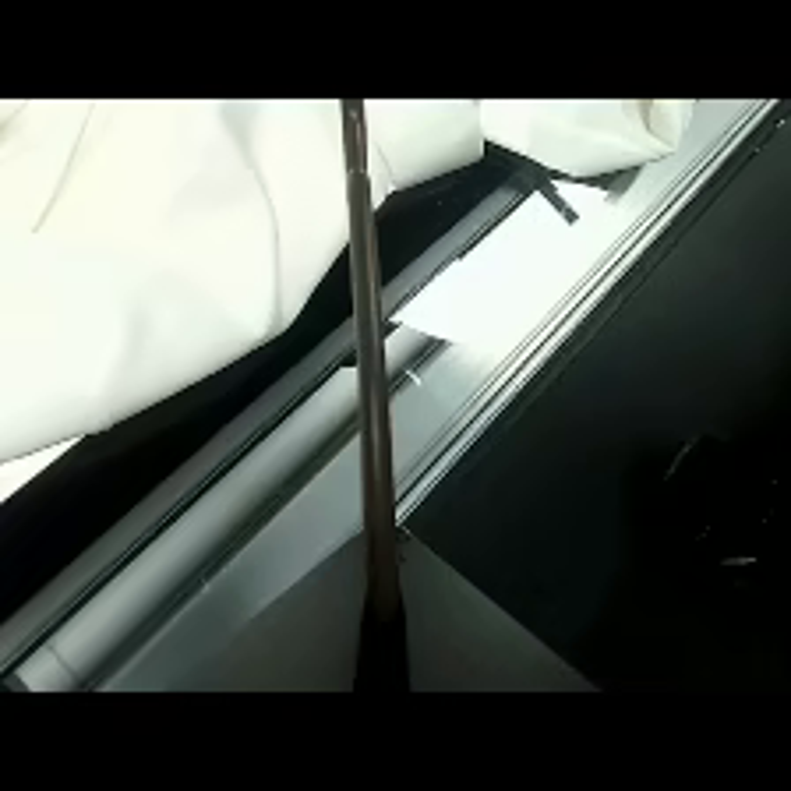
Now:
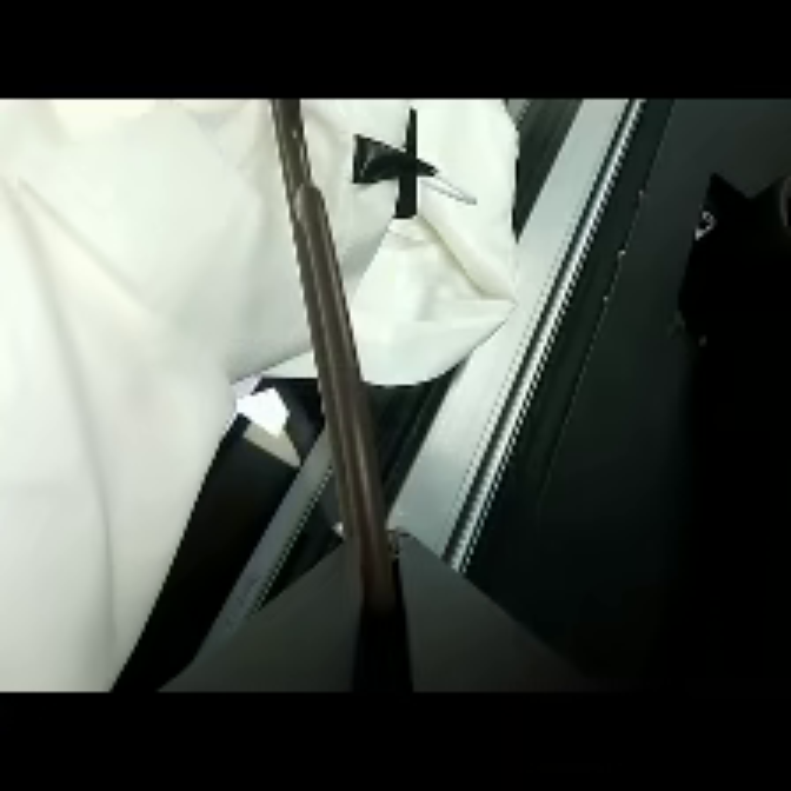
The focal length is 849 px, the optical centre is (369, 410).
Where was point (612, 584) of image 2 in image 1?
[694, 363]
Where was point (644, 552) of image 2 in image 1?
[729, 350]
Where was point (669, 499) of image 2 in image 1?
[763, 320]
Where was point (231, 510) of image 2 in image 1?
[395, 229]
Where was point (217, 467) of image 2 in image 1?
[391, 198]
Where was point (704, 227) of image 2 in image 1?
out of view
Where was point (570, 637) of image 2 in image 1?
[646, 385]
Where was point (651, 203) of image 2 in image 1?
out of view
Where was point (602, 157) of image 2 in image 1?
out of view
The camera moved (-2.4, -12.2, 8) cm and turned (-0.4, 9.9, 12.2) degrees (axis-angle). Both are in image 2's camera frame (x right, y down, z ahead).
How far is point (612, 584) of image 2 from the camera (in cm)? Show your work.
Match in image 1: (694, 363)
Lens distortion: small
With the camera's turn undone = (694, 363) rotated by (0.4, -9.9, -12.2) degrees = (519, 310)
Shift in y = 310 - 584 = -274 px
Pixels from centre = 310 - 410 = -100 px
Depth = (focal length * move down - pixels from centre * move ahead) / shift = (849 * (-12.2) - (-100) * 8) / (-274) = (-10357.8 - (-800)) / (-274) = -9557.8 / (-274) = 34.9 cm
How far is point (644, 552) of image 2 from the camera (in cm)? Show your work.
Match in image 1: (729, 350)
Lens distortion: small
With the camera's turn undone = (729, 350) rotated by (0.4, -9.9, -12.2) degrees = (548, 292)
Shift in y = 292 - 552 = -260 px
Pixels from centre = 292 - 410 = -118 px
Depth = (focal length * move down - pixels from centre * move ahead) / shift = (849 * (-12.2) - (-118) * 8) / (-260) = (-10357.8 - (-944)) / (-260) = -9413.8 / (-260) = 36.2 cm
